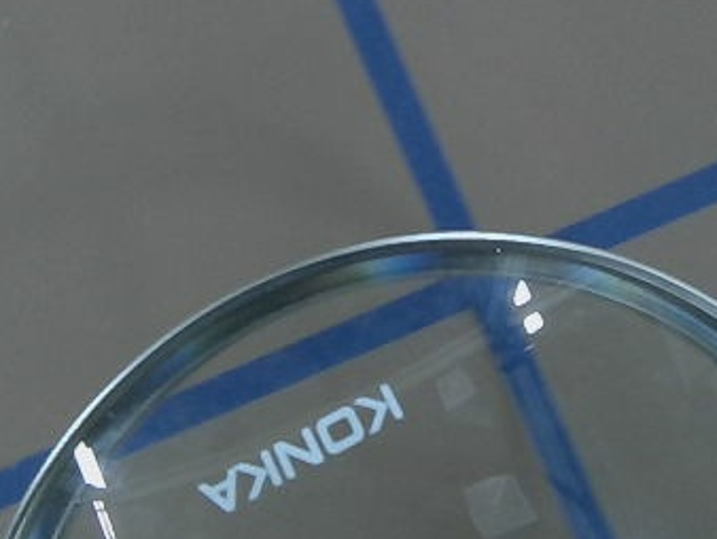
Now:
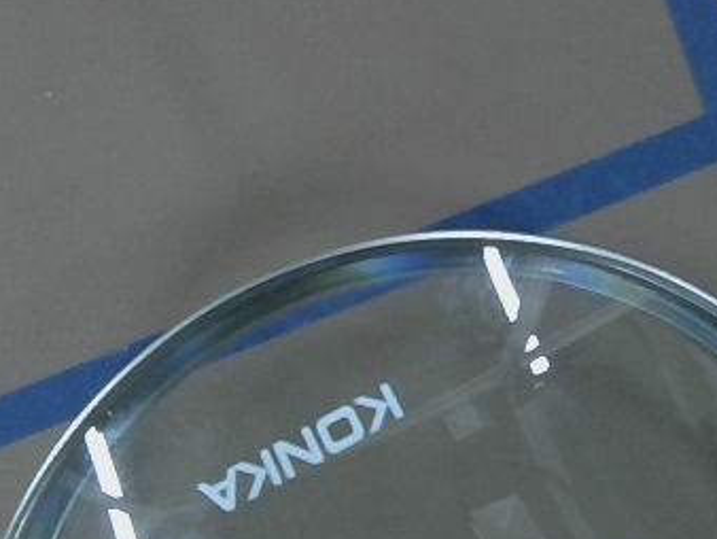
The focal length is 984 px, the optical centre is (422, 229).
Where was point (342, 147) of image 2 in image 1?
[197, 294]
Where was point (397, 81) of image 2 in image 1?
[239, 243]
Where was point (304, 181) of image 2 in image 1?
[168, 321]
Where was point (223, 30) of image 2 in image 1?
[104, 208]
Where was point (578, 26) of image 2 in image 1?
[377, 197]
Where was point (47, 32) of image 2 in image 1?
out of view
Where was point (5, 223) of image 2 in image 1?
out of view
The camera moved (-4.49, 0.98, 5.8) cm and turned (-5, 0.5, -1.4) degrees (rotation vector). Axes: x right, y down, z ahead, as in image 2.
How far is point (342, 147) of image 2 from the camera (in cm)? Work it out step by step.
Same point in image 1: (197, 294)
Lens distortion: small
Corrected for the turn = (197, 294) rotated by (5, -0.5, 1.4) degrees = (188, 202)
Disparity in x = 188 − 342 = -154 px
Pixels from centre = 188 − 422 = -234 px
Depth = (focal length × move right − pixels from centre × move ahead) ÷ disparity = (984 × (-4.49) − (-234) × 5.8) ÷ (-154) = (-4418.16 − (-1357.2)) ÷ (-154) = -3060.96 ÷ (-154) = 19.9 cm
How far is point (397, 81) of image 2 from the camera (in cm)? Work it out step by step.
Same point in image 1: (239, 243)
Lens distortion: small
Corrected for the turn = (239, 243) rotated by (5, -0.5, 1.4) degrees = (230, 152)
Disparity in x = 230 − 397 = -167 px
Pixels from centre = 230 − 422 = -192 px
Depth = (focal length × move right − pixels from centre × move ahead) ÷ disparity = (984 × (-4.49) − (-192) × 5.8) ÷ (-167) = (-4418.16 − (-1113.6)) ÷ (-167) = -3304.56 ÷ (-167) = 19.8 cm
